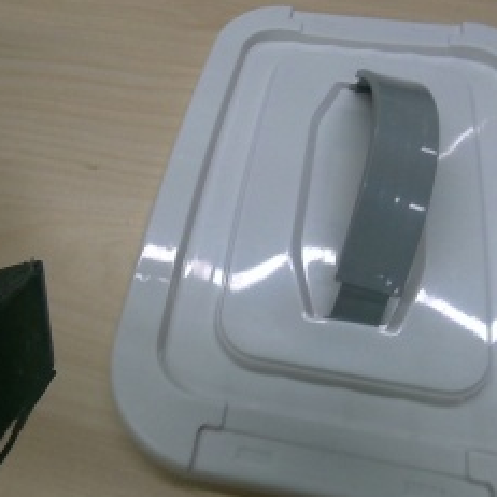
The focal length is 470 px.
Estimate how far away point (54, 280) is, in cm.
19.5
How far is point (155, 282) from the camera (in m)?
0.179
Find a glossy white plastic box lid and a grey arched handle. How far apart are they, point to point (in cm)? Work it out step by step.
Glossy white plastic box lid: at (282, 401), depth ≈ 16.1 cm
Grey arched handle: at (401, 168), depth ≈ 16.1 cm
Gap across the image ≈ 9.0 cm
Depth gap = 16.1 - 16.1 = 0.0 cm
Distance = sqrt(gap across the image^2 + depth gap^2) = sqrt(9.0^2 + 0.0^2) = 9.0 cm
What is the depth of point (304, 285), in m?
0.181
